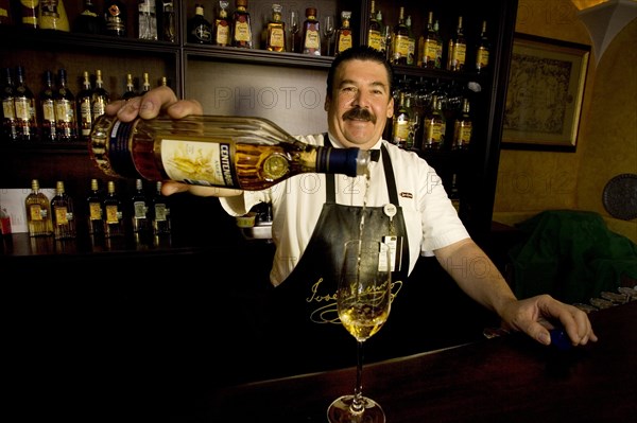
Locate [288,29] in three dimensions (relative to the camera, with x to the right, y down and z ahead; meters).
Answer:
(-0.18, -1.06, 2.41)

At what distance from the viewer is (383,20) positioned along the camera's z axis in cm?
253

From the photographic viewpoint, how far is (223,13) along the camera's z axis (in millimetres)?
2117

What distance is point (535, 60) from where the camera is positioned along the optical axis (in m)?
3.16

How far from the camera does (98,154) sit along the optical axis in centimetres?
90

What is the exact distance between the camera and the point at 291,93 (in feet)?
8.25

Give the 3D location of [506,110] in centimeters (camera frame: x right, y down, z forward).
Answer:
(143, -77, 315)

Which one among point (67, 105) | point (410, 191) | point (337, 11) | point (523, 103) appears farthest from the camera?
point (523, 103)

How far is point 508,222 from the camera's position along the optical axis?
11.0 feet

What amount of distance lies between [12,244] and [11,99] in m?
0.66

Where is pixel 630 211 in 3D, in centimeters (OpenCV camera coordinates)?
(239, 0, 319)

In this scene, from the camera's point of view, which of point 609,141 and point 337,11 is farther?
point 609,141

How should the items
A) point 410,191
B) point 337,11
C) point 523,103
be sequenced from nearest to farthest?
point 410,191 < point 337,11 < point 523,103

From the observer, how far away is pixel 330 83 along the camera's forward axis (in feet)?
5.41

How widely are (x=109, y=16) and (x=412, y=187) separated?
63.4 inches

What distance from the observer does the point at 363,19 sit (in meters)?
2.20

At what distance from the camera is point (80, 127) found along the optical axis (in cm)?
206

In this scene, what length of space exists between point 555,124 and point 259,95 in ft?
8.15

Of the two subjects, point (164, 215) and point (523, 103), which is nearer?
point (164, 215)

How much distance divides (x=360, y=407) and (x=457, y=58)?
241cm

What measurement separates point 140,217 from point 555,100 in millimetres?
3207

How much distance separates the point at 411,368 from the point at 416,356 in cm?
6

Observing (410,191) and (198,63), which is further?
(198,63)
